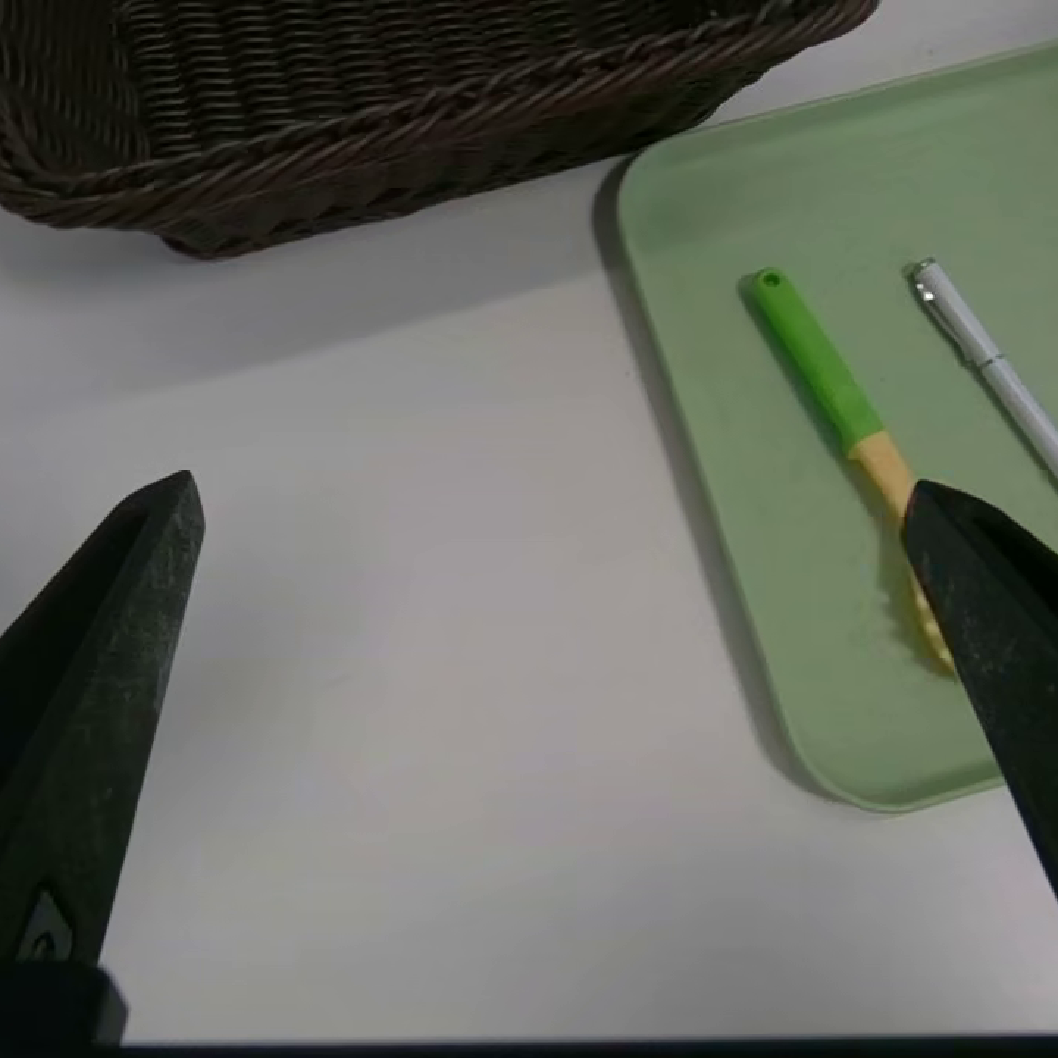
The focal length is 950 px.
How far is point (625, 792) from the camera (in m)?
0.331
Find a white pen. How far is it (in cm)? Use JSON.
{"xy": [944, 303], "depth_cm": 35.9}
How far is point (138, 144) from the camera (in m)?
0.376
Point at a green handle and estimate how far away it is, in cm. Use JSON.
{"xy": [813, 354], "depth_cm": 35.2}
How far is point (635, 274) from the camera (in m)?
0.367
